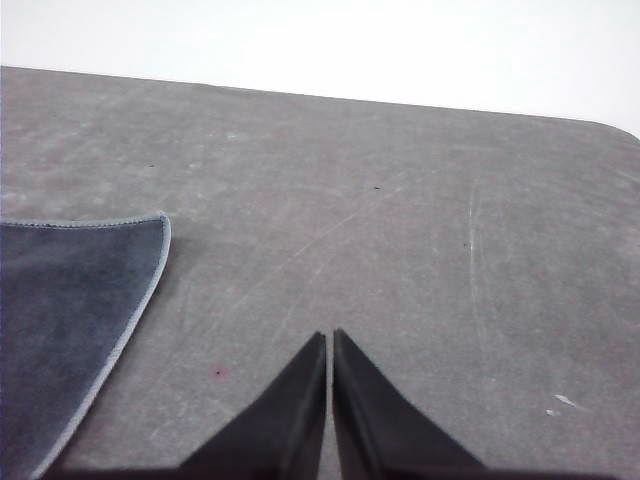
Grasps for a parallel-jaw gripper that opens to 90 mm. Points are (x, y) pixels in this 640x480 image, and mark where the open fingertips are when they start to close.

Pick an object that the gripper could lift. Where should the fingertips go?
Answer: [[133, 245], [174, 214]]

